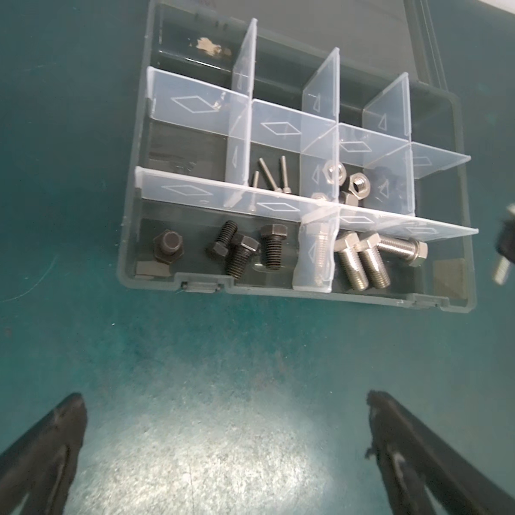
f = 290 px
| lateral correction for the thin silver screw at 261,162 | right 3.5 cm |
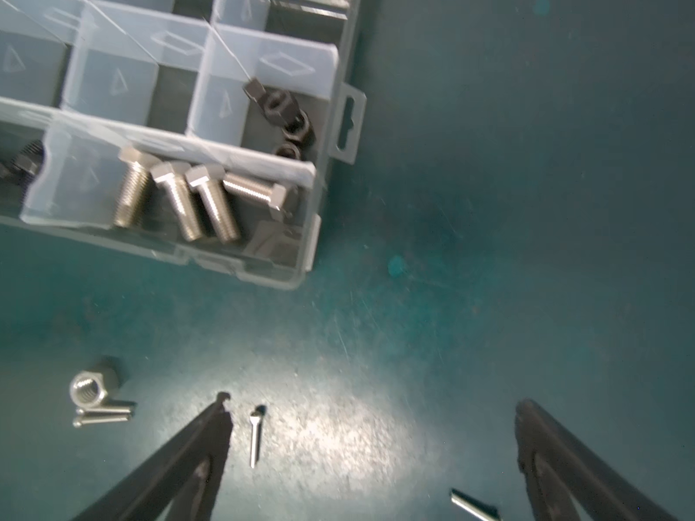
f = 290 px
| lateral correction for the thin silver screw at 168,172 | left 13.2 cm |
